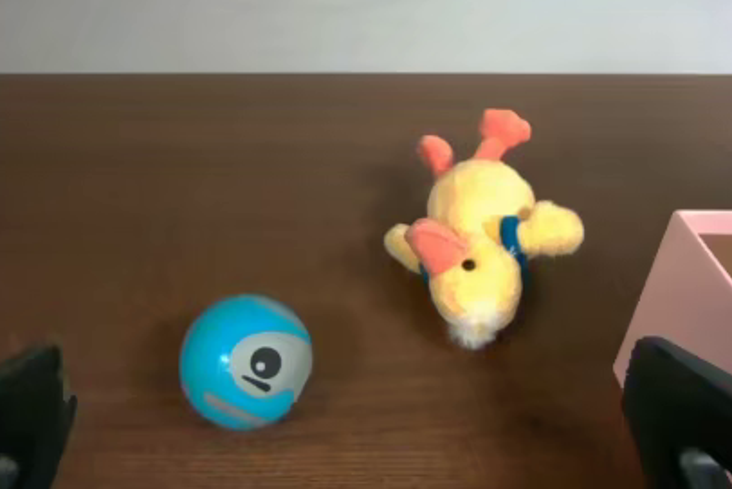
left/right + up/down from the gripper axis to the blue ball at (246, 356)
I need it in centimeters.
Left 4.4 cm, then down 10.4 cm
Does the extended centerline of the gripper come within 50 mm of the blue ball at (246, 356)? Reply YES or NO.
NO
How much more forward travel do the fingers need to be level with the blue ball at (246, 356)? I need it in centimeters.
About 11.0 cm
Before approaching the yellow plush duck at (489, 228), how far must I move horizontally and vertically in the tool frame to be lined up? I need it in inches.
Right 3.0 in, then down 4.1 in
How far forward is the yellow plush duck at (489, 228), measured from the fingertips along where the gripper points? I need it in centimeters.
About 20.8 cm
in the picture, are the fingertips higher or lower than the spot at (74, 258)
Lower
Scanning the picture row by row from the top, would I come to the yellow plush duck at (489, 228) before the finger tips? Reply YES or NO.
YES
